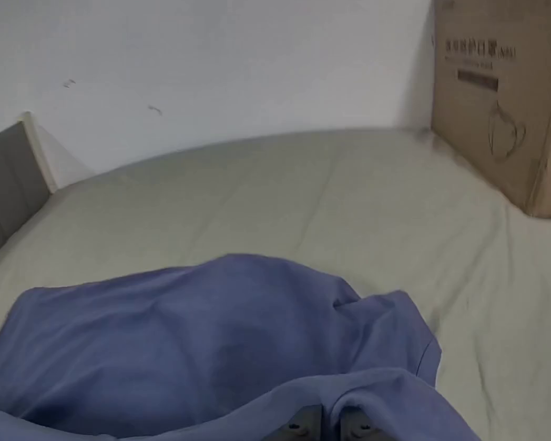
Q: Is the point at (339, 81) nearer the camera than the point at (365, 222), or is it the reverse? Answer in a sentence.
A: That's the point at (365, 222).
Q: Find the distance between the point at (256, 163) and the camera. [inches] Tell me briefly.
A: Looks like 29.0 inches.
Q: What's the depth to the point at (445, 232) in inches? Tell me briefly.
A: 15.3 inches, roughly.
Q: Estimate depth: the point at (488, 437). [inches] Answer in a sentence.
A: It's 5.8 inches away.
Q: how much farther is the point at (367, 91) compared to the point at (396, 279)
[inches] Tell me briefly.
A: Just about 22.9 inches.
Q: Can you estimate how far the point at (256, 163) is from the point at (396, 279) in inches? Tell me briefly.
A: ~19.6 inches
